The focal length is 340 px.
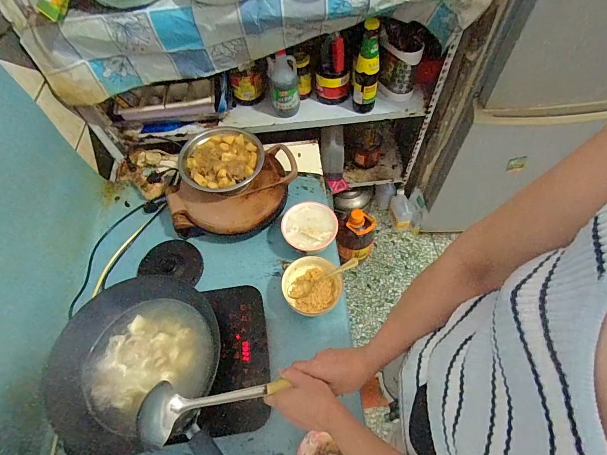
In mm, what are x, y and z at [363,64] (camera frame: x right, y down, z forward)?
(162, -444, 930)

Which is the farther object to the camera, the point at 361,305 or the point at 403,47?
the point at 361,305

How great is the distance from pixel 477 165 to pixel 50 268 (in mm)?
1247

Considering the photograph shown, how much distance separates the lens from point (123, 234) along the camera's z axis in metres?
0.904

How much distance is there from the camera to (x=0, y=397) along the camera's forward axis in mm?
618

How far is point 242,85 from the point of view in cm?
103.6

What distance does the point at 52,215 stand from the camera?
791mm

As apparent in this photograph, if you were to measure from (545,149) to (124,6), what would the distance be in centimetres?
120.8

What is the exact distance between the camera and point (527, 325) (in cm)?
23.1

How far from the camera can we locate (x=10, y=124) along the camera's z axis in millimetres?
695

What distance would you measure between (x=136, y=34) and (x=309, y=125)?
521mm

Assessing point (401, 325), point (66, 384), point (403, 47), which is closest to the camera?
point (401, 325)

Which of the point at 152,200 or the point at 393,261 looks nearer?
the point at 152,200

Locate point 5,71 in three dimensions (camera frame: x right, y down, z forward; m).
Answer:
(-0.604, -0.317, 0.694)

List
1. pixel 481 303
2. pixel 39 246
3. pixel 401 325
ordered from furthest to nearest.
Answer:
pixel 39 246 > pixel 401 325 > pixel 481 303

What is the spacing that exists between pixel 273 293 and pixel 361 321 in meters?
0.652

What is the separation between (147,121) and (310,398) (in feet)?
3.042

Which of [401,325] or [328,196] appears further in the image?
[328,196]

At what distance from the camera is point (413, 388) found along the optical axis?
399 millimetres

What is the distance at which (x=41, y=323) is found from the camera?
72.1 cm

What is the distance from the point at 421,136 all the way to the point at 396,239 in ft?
1.671

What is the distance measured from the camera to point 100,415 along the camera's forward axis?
63.4 cm

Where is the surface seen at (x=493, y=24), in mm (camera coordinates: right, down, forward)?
(463, -495, 834)
